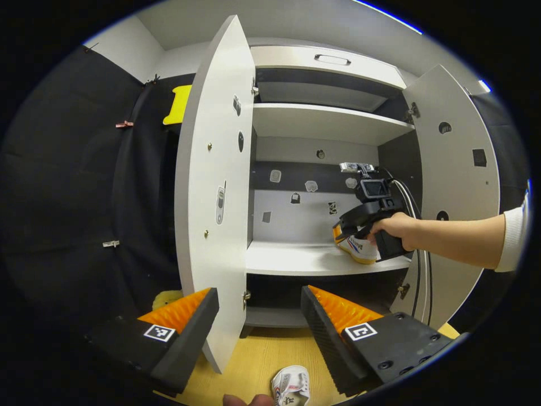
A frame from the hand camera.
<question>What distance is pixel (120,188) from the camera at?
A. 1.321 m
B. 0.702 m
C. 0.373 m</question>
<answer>B. 0.702 m</answer>
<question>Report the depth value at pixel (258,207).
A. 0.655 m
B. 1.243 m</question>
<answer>A. 0.655 m</answer>
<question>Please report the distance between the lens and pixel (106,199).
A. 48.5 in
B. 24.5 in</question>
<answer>B. 24.5 in</answer>
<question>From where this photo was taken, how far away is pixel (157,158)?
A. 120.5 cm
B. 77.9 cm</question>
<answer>B. 77.9 cm</answer>
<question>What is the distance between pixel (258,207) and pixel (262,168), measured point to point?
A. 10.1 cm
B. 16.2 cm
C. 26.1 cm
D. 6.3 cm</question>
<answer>B. 16.2 cm</answer>
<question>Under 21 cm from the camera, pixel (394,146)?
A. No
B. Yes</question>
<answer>A. No</answer>
